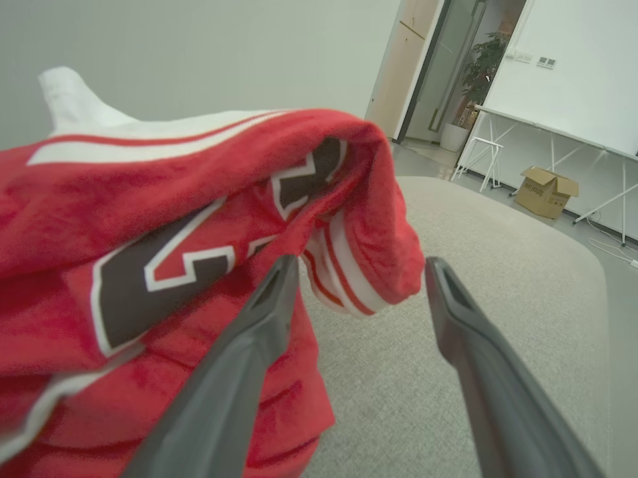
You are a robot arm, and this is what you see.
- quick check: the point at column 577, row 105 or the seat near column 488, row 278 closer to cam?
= seat near column 488, row 278
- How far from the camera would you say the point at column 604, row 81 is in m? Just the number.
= 2.49
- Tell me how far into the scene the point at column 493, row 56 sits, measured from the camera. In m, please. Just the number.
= 3.76
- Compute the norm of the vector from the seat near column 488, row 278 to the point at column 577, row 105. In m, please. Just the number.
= 3.35
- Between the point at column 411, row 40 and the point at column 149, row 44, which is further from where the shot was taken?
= point at column 411, row 40
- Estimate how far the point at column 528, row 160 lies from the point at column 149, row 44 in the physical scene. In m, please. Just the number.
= 3.47
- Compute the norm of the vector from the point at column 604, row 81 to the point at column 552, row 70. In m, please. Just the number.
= 0.43
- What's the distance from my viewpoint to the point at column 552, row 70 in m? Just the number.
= 2.73
